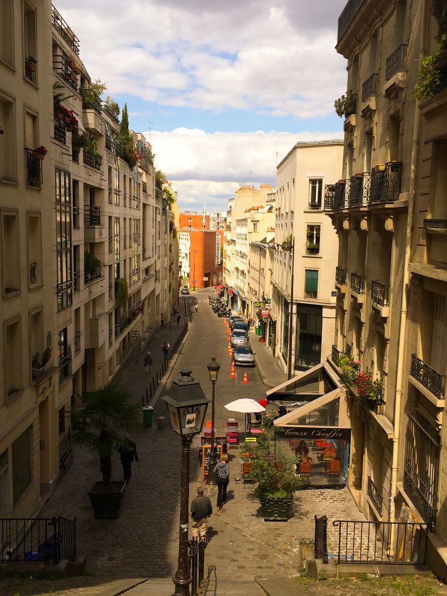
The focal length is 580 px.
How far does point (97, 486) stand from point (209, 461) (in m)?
4.57

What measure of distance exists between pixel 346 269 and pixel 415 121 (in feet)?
29.4

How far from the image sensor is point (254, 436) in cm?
2302

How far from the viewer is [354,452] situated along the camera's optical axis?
1930 centimetres

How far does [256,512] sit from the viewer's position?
1708 cm

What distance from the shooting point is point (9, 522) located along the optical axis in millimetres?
13748

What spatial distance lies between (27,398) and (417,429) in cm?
1009

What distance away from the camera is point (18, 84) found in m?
15.3

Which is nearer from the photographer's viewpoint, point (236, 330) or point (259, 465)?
point (259, 465)

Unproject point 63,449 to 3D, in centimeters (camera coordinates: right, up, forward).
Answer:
(-574, -544, 2066)

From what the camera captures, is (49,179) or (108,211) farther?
(108,211)

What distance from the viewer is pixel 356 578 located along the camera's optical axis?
10.9 meters

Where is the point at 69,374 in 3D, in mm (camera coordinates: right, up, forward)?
(-5895, -2925, 22271)

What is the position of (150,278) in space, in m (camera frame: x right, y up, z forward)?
(-6.59, 1.70, 52.49)

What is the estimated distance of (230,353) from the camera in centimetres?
4631

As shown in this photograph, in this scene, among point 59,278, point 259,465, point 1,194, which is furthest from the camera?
point 59,278

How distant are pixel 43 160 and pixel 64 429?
9.81 meters

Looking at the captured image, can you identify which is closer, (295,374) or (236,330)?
(295,374)

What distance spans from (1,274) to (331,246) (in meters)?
23.7

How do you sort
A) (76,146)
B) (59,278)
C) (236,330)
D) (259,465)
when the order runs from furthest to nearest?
(236,330), (76,146), (59,278), (259,465)

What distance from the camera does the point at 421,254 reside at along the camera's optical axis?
12.9 meters

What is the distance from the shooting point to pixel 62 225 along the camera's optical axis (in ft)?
65.9

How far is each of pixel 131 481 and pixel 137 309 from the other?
83.8ft
